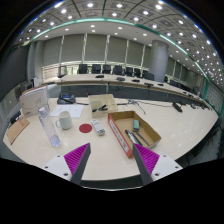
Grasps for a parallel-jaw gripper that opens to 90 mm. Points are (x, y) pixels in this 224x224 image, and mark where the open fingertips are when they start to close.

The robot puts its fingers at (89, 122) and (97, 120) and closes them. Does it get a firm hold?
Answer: No

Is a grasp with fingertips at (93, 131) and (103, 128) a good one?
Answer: Yes

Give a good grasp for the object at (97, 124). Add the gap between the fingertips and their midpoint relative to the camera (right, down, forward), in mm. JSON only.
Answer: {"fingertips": [[92, 130], [103, 126]], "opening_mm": 84, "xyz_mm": [-100, 111, 575]}

